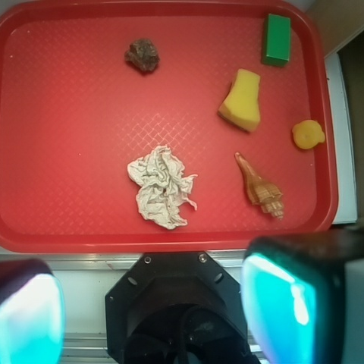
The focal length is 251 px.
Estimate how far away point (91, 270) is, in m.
0.30
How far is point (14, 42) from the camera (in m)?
0.30
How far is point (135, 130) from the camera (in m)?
0.30
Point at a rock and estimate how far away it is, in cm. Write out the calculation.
Location: (142, 54)
Opposite edges: (129, 45), (157, 64)
Apparent span = sqrt((157 - 129)**2 + (64 - 45)**2) = 34 px
True span ~ 4.1 cm
Distance = focal length * true span / apparent span = 251 * 4.1 / 34 = 30.3 cm
